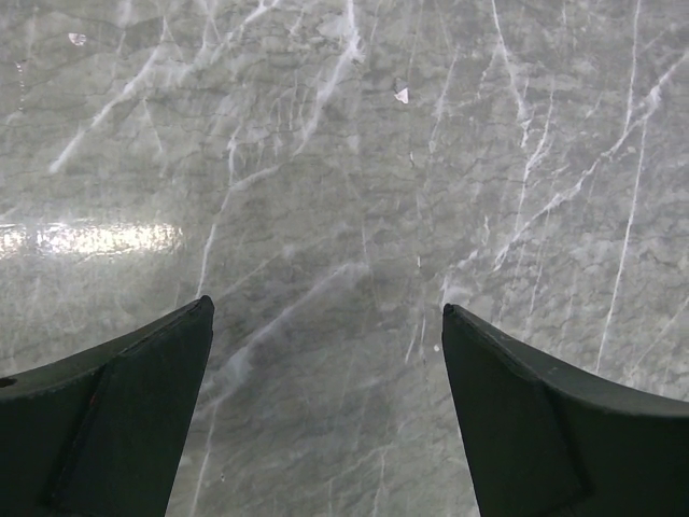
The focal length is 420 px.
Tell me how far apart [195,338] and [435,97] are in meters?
0.216

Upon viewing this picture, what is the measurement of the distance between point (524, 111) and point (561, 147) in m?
0.040

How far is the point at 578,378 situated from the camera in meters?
0.083

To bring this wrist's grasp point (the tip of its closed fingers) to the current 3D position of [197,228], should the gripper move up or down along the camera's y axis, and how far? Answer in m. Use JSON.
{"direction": "up", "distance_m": 0.035}

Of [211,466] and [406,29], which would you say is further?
[406,29]

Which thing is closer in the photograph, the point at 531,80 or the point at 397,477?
the point at 397,477

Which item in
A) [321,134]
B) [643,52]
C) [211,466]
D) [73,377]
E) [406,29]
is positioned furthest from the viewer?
[643,52]

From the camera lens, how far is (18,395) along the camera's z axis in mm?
67

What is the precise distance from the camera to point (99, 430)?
3.23 inches

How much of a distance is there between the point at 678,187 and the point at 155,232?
401 mm

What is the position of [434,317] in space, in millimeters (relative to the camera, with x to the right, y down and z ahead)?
(57, 35, 265)

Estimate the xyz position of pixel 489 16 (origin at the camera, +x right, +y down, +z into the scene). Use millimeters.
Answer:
(101, -168, 287)

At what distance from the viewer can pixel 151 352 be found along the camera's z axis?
0.103m

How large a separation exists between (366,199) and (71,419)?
199 mm

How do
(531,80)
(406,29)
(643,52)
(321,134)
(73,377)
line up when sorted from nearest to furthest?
1. (73,377)
2. (321,134)
3. (406,29)
4. (531,80)
5. (643,52)

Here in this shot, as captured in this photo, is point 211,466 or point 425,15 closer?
point 211,466

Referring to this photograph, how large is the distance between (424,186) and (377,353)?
0.352ft

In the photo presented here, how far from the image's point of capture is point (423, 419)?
0.852ft

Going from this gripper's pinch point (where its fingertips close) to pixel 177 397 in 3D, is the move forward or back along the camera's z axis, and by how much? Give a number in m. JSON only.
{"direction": "back", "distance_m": 0.030}

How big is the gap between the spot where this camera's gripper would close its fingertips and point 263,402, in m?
0.104

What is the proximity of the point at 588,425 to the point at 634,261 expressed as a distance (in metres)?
0.329

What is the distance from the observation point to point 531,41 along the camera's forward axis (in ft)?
0.979

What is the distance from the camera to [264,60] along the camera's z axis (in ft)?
0.765

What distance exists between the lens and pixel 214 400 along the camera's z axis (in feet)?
0.719

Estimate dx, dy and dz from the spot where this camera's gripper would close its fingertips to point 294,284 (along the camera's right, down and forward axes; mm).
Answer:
(-21, -5, 86)

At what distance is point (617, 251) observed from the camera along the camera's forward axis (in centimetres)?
32.0

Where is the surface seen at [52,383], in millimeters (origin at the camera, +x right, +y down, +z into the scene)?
(-53, 22, 75)
